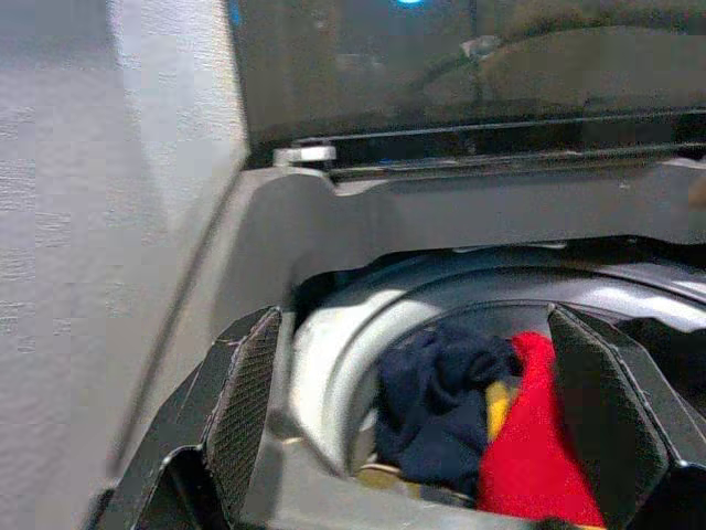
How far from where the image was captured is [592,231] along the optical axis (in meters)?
0.38

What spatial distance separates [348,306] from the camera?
37.2 centimetres

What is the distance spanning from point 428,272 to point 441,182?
91 millimetres

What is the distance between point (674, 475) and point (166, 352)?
0.491 ft

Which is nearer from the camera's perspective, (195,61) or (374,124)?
(374,124)

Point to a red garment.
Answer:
[541,442]

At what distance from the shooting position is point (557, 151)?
350 mm

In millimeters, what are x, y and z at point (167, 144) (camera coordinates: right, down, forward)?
(-211, -132, 499)

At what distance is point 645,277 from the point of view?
1.380ft

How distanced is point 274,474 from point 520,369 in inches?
12.92

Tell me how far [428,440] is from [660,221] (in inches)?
10.43

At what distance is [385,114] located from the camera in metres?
0.36

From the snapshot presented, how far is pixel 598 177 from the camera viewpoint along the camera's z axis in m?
0.35

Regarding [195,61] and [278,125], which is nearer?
[278,125]

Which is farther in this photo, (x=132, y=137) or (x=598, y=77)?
(x=132, y=137)

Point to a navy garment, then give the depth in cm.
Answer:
(441, 409), 37.9 cm

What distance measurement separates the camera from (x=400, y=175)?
34.7 centimetres

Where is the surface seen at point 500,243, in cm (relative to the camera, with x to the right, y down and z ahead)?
(12.3, -1.7, 38.6)

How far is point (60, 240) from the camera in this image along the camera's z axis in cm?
34.2
